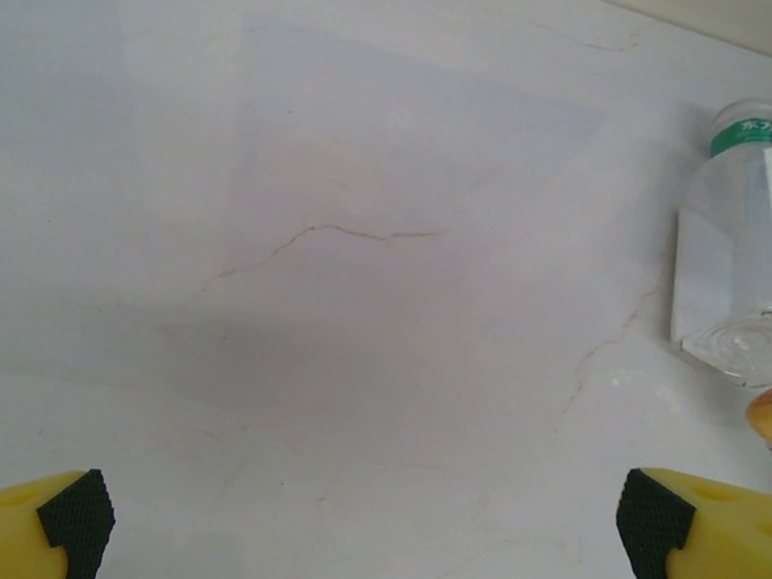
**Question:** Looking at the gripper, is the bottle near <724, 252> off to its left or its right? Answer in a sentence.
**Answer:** With the gripper as reference, the bottle near <724, 252> sits to the right.

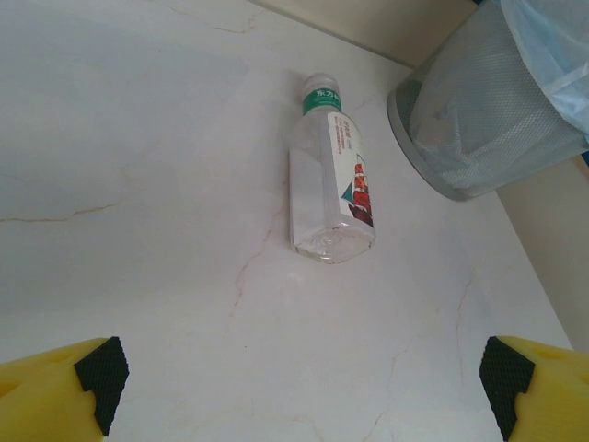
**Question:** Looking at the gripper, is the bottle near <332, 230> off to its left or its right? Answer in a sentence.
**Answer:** With the gripper as reference, the bottle near <332, 230> sits to the right.

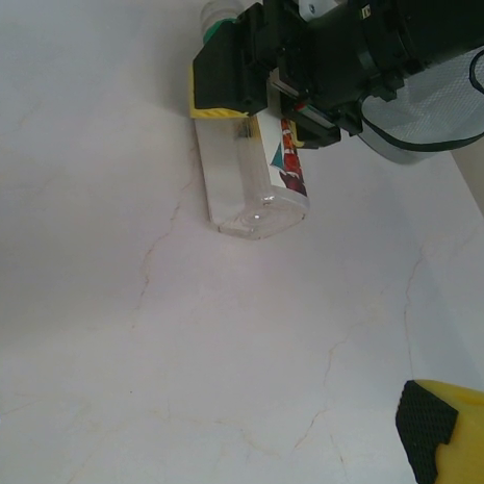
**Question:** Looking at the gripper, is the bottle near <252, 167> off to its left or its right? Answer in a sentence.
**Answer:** With the gripper as reference, the bottle near <252, 167> sits to the right.

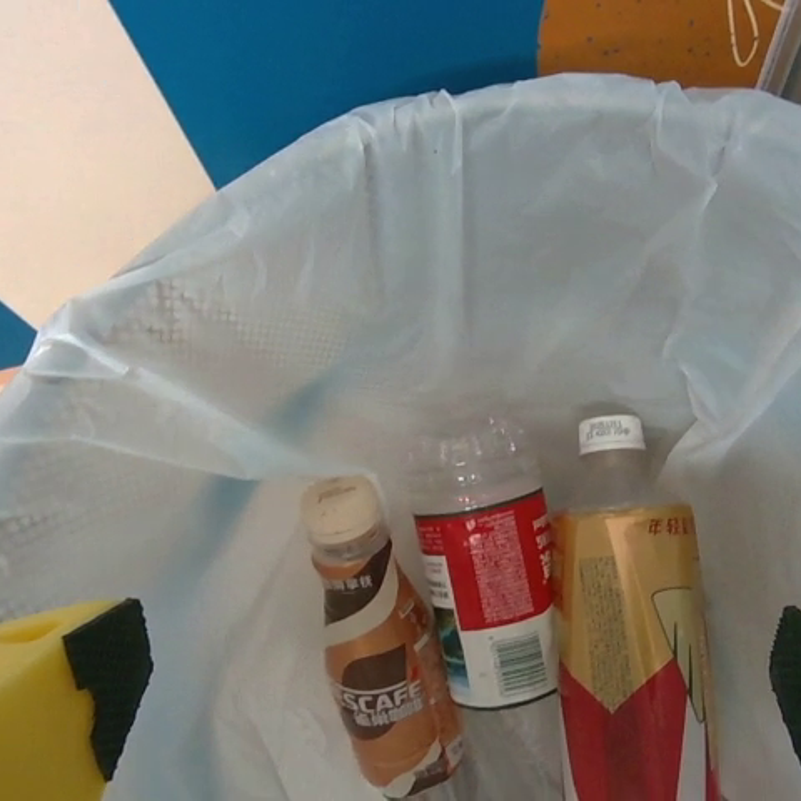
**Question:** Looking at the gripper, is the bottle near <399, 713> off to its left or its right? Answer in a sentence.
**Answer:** With the gripper as reference, the bottle near <399, 713> sits to the left.

